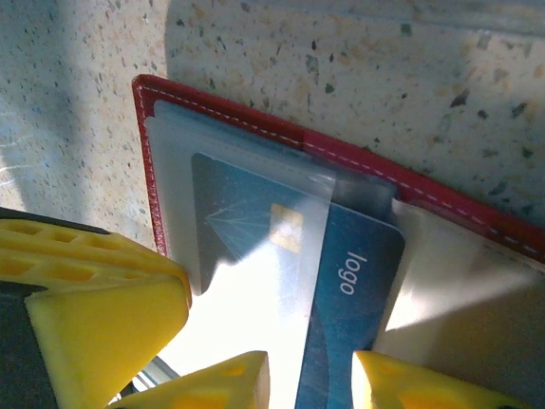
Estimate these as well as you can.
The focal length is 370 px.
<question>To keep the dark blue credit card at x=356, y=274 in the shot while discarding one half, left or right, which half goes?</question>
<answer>Left.</answer>
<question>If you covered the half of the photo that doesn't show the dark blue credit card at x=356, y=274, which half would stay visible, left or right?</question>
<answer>Right.</answer>
